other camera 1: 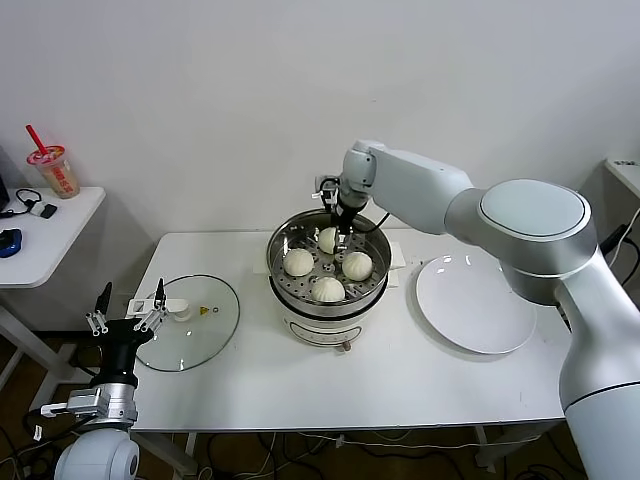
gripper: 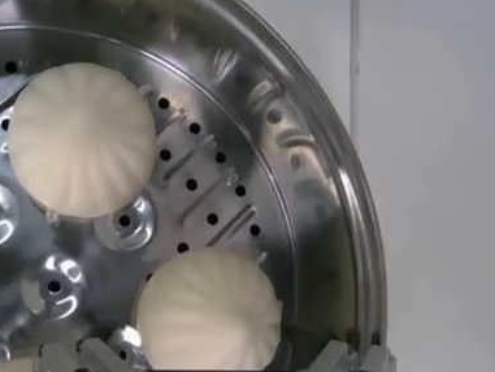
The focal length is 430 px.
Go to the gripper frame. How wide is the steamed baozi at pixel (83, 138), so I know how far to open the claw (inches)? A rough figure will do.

around 3 in

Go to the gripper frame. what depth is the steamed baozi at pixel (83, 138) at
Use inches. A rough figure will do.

around 8 in

